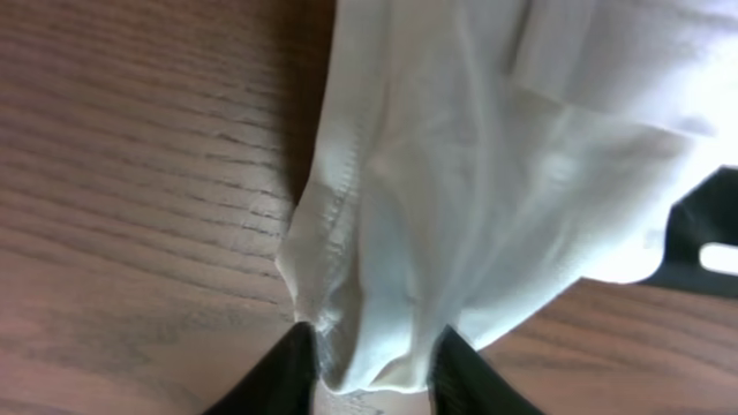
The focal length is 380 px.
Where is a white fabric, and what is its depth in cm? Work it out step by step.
Location: (503, 172)
Edges: (303, 196), (680, 196)
Apparent size = 680 - 303 = 377 px
Actual size ≈ 9.5 cm
Depth = focal length * actual size / apparent size = 380 * 9.5 / 377 = 9.6 cm
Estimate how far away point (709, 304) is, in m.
0.131
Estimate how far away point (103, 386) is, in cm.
14.2
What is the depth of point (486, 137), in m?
0.085
